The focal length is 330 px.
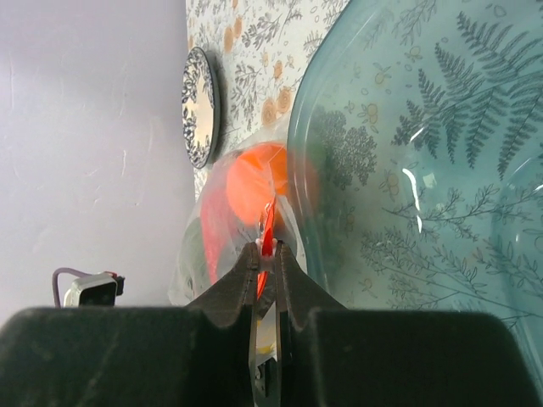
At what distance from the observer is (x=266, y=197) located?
0.23 metres

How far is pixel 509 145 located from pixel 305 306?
167 millimetres

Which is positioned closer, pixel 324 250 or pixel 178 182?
pixel 324 250

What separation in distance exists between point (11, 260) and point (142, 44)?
1.700 ft

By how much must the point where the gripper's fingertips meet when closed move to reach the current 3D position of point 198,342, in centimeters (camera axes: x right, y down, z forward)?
(-0.8, -0.2, -10.7)

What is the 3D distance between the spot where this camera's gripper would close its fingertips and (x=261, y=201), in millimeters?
83

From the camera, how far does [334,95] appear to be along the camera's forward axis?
302 mm

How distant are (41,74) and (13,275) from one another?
40.2cm

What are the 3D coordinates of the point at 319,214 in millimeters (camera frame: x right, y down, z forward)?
(48, 7, 339)

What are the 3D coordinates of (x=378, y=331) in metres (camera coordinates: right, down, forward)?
(0.010, 0.012, 0.032)

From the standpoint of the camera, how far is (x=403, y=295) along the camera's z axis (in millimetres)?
254

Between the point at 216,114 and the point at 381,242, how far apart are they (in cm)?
36.9

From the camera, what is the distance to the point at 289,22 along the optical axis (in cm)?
35.7

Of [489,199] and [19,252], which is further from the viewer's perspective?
[19,252]

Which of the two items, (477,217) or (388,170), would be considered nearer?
(477,217)

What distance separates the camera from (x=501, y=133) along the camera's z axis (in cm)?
18.1

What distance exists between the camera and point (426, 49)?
0.710 feet

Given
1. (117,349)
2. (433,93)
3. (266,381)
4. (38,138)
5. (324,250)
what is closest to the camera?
(117,349)

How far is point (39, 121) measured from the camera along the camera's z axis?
0.64 meters

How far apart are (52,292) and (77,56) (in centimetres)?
48.9

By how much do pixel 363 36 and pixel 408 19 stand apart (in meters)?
0.04

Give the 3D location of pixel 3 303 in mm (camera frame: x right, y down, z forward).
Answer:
(-539, 193, 663)

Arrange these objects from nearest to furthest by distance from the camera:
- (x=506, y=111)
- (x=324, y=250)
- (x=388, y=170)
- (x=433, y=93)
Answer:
(x=506, y=111) → (x=433, y=93) → (x=388, y=170) → (x=324, y=250)

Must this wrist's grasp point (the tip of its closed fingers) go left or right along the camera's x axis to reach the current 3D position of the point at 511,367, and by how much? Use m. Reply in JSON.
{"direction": "right", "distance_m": 0.023}

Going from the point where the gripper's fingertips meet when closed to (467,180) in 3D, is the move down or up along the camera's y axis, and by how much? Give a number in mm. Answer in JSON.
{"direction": "up", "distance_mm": 36}

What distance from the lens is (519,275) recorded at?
180 mm

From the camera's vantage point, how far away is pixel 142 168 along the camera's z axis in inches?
29.44
